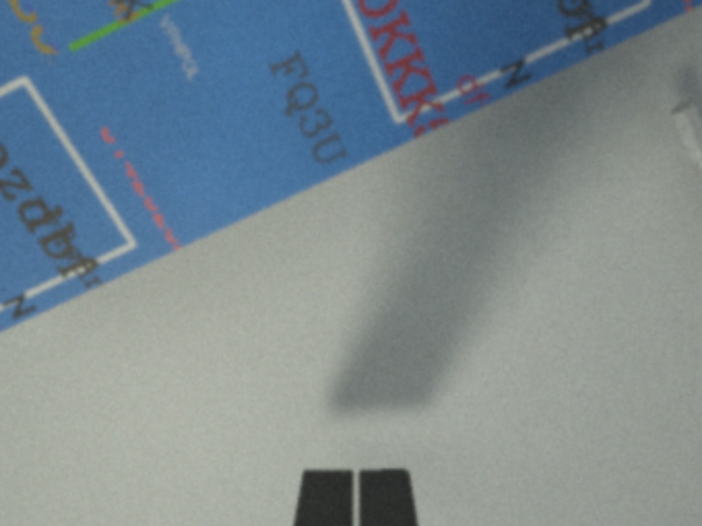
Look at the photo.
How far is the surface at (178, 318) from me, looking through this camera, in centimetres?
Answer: About 10 cm
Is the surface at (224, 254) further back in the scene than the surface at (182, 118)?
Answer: Yes
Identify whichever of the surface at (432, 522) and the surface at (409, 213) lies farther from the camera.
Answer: The surface at (432, 522)
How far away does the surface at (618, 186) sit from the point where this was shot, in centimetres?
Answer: About 10 cm
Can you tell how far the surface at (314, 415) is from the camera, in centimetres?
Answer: About 11 cm
